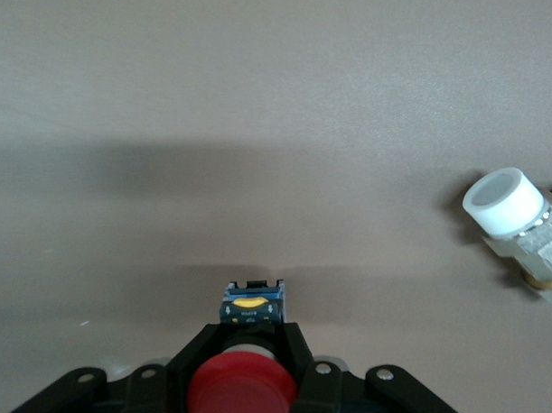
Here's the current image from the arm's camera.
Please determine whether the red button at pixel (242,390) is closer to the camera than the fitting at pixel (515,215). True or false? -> true
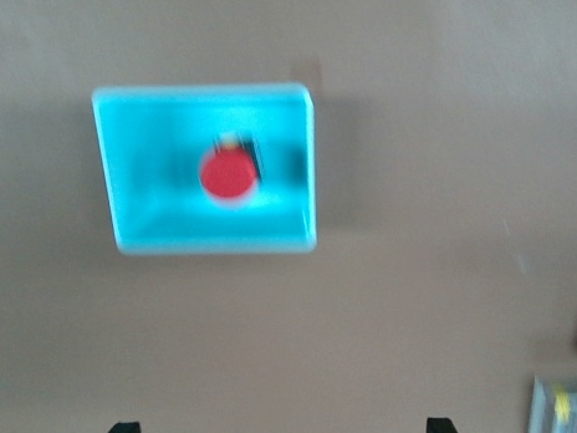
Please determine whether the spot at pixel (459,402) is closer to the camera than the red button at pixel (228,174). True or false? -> false
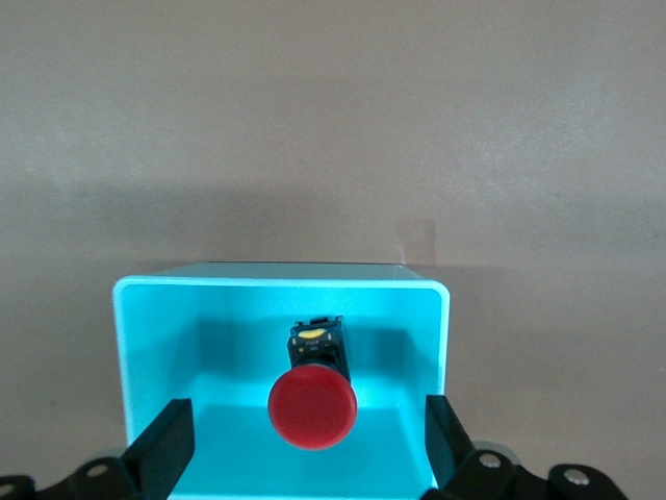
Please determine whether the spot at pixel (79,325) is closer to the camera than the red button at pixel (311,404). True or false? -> false
